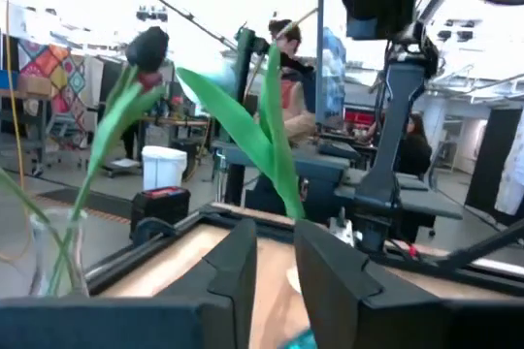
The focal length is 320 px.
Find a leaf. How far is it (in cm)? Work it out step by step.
Position in the image: (222, 107)
Edges: (222, 124), (242, 107)
Apparent span = √((242 - 222)² + (124 - 107)²) = 26 px
Actual span ≈ 1.5 cm
Distance = focal length × actual span / apparent span = 320 × 1.5 / 26 = 18.5 cm
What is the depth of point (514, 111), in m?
4.181
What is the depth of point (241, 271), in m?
0.068
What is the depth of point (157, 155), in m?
3.041
